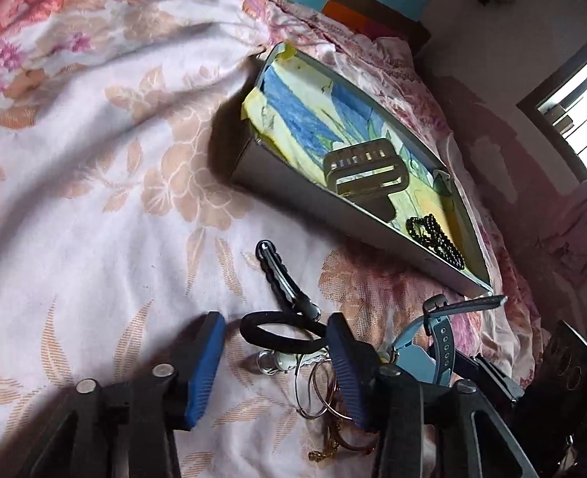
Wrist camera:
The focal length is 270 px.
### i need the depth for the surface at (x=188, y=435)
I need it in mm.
Roughly 75 millimetres.

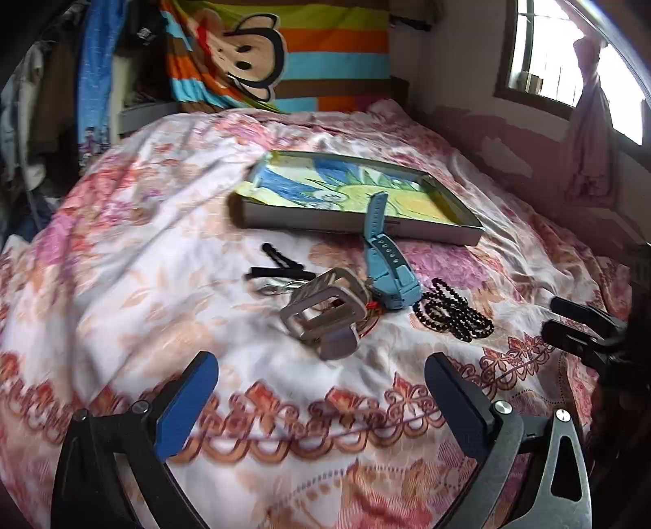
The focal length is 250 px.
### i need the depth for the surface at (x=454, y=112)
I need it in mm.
Roughly 1134 millimetres.

